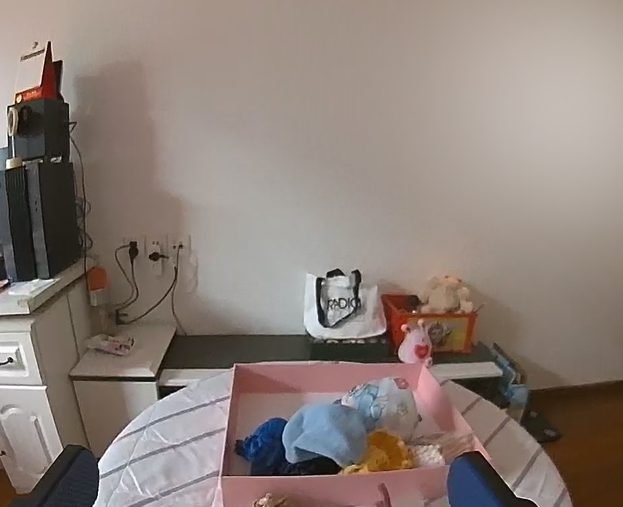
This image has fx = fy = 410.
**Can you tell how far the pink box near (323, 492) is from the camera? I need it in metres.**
0.4 m

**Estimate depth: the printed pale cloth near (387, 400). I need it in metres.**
0.5 m

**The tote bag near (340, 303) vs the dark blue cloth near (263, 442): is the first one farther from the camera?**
yes

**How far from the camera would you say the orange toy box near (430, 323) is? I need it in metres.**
1.5 m

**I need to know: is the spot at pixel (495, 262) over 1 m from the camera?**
yes

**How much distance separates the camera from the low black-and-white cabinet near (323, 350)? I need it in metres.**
1.5 m

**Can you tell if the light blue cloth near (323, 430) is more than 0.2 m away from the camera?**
yes

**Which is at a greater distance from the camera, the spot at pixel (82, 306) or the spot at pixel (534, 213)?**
the spot at pixel (534, 213)

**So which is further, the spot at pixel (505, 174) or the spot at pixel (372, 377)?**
the spot at pixel (505, 174)

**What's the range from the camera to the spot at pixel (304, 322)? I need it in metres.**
1.7 m

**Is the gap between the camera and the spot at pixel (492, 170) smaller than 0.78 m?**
no

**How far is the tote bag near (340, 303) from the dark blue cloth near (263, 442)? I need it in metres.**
1.1 m

